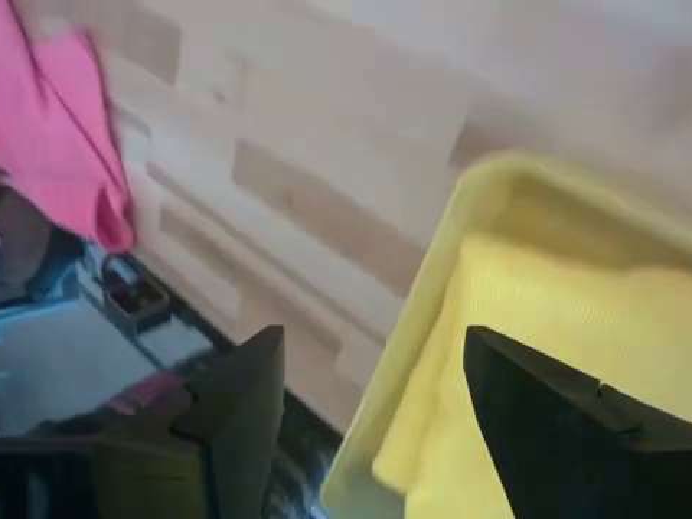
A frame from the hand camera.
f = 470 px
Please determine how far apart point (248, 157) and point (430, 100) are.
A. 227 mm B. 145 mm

B

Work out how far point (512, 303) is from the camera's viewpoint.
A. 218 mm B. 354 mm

A

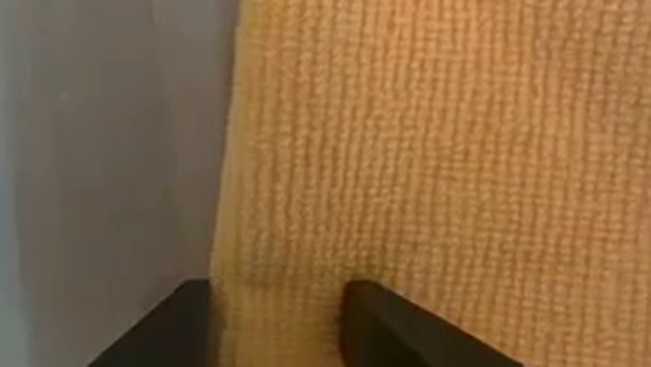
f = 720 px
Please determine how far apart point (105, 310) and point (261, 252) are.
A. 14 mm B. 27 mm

B

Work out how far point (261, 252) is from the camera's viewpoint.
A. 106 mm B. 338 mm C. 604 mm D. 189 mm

A

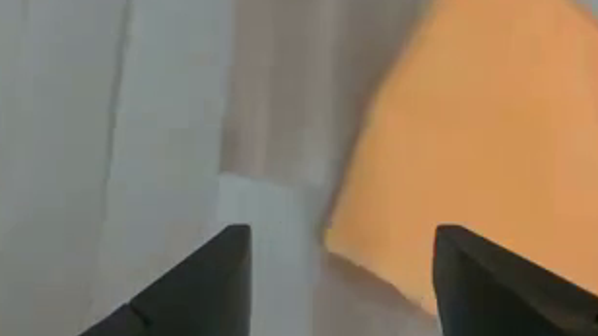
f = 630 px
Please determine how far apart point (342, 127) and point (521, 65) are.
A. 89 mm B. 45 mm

A

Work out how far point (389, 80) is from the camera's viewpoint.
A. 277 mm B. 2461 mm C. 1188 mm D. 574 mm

A

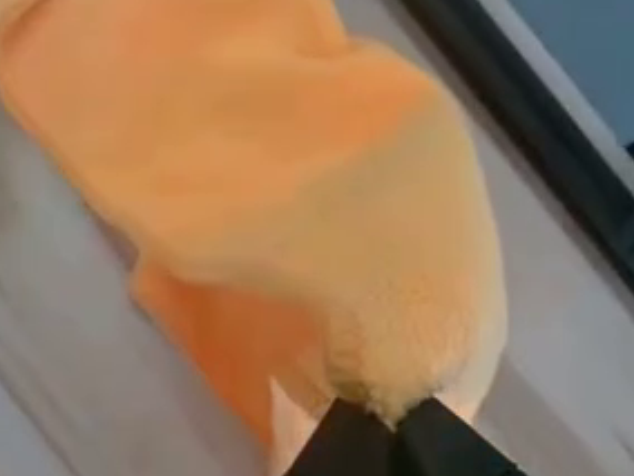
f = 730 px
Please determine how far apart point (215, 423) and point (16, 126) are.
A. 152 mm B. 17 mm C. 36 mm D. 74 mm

A

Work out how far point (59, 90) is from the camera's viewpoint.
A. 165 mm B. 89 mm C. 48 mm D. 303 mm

D

